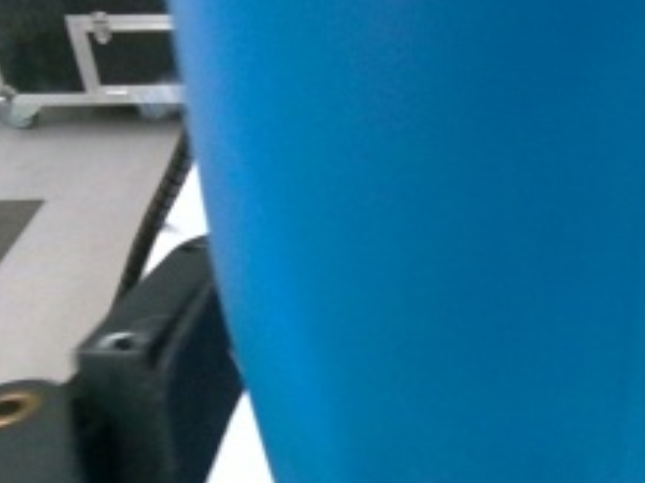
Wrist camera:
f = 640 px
Depth reading at the spot at pixel column 508, row 210? Use a full sentence. From the viewpoint of this photo, the spot at pixel column 508, row 210 is 4.2 cm away.
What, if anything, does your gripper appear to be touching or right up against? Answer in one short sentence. My gripper appears to be right up against a large, smooth blue object.
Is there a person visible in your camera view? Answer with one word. No
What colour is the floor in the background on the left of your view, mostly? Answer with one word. Grey
What depth does the camera see the spot at pixel column 145, row 419 at? Use a full sentence. The spot at pixel column 145, row 419 lies at roughly 7.5 cm from the camera.
